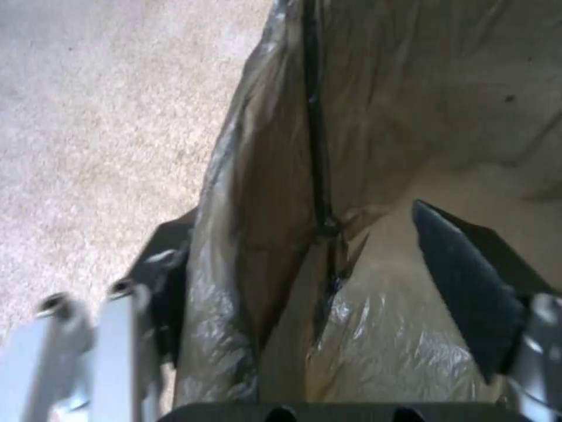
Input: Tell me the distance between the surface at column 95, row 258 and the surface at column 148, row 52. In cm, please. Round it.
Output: approximately 24 cm
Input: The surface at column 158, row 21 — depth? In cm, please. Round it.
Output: approximately 44 cm
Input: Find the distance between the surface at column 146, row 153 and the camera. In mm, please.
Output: approximately 358 mm
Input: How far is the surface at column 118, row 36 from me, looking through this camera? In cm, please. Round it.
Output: approximately 43 cm
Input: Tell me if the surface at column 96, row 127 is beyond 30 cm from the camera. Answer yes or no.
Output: yes
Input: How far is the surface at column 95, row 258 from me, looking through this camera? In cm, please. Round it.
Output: approximately 32 cm
